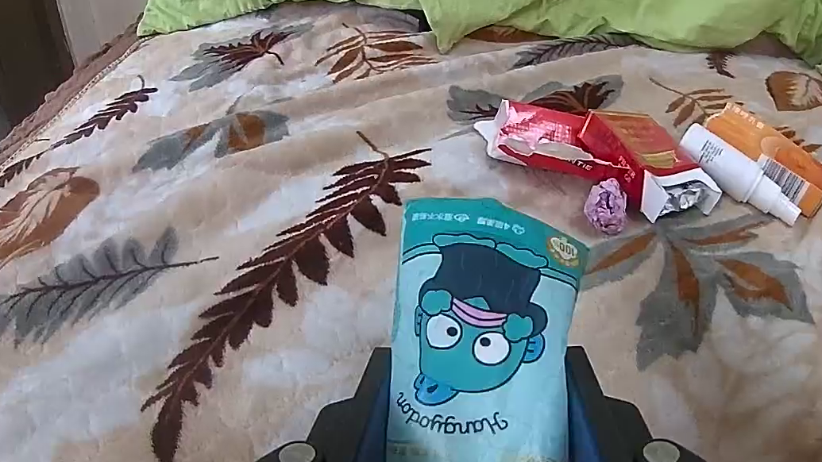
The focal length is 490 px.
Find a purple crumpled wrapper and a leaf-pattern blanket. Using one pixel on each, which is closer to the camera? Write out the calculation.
Purple crumpled wrapper: at (607, 207), depth ≈ 26.1 cm
Leaf-pattern blanket: at (166, 263), depth ≈ 23.4 cm
Compare the depths: 23.4 < 26.1
Answer: leaf-pattern blanket
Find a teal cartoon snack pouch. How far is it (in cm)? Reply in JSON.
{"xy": [484, 342], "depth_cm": 10.1}
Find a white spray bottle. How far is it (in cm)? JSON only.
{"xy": [738, 171], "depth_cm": 28.9}
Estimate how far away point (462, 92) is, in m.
0.386
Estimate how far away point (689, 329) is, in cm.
21.9
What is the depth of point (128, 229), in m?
0.248
